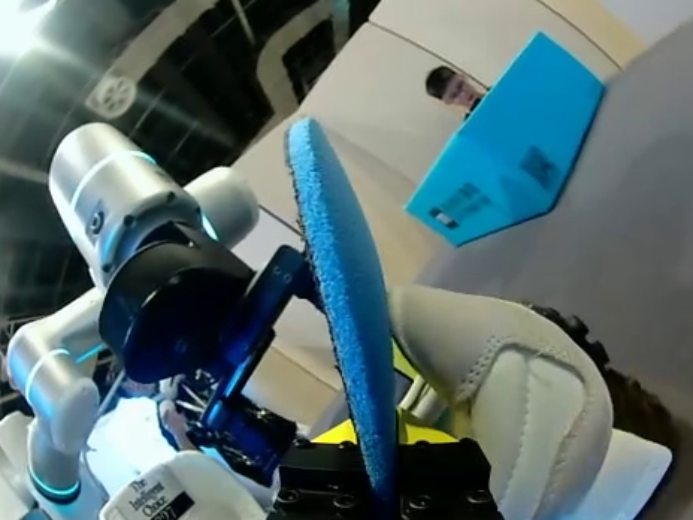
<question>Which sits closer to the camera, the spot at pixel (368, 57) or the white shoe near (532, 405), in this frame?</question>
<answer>The white shoe near (532, 405)</answer>
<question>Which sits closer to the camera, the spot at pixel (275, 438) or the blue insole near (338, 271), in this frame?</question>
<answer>The blue insole near (338, 271)</answer>
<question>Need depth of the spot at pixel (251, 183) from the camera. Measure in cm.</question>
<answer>172.1 cm</answer>
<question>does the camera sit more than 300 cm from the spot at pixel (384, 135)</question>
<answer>No</answer>
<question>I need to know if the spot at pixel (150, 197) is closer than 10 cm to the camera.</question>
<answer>No</answer>
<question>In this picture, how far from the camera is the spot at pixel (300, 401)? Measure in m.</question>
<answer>1.827 m</answer>
